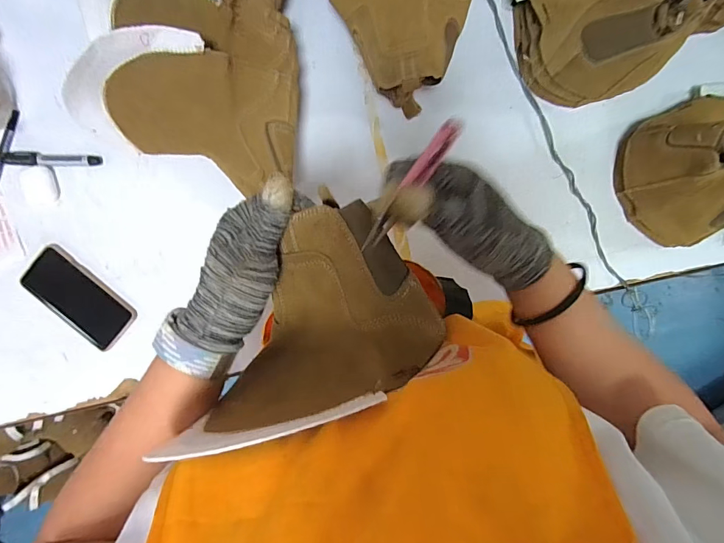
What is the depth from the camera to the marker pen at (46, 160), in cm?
57.8
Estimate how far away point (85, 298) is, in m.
0.584
